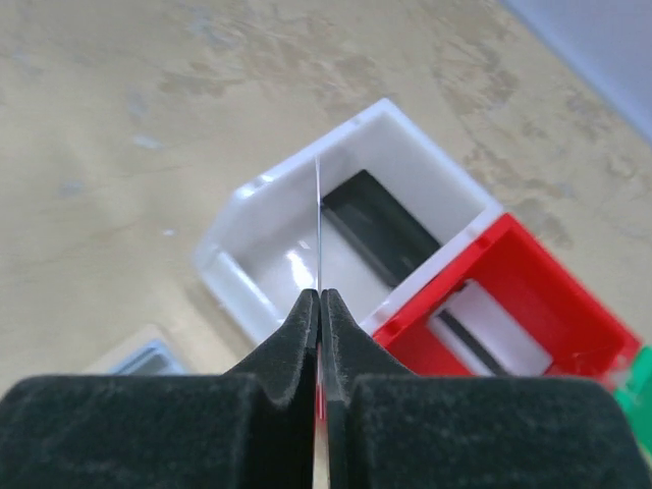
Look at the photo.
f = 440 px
Is the surface at (130, 361) less than 40 centimetres out from the lens? Return a boolean.
true
What's the spatial distance between the surface at (162, 290) and the surface at (197, 102)? A rough figure will do.
18 centimetres
Which is nearer to us in this shot, the surface at (70, 57) or the surface at (435, 57)?
the surface at (70, 57)
Guess how far the surface at (585, 96) is from the lens. A rough figure will do.
49 centimetres
Estimate how far from the lens the surface at (197, 102) is. A rough figure will do.
39 centimetres
how far is the surface at (435, 57) from the surface at (130, 361) in real life
A rough figure will do.
42 centimetres
what is distance of the surface at (410, 226) to the camera
A rough figure will do.
36 centimetres
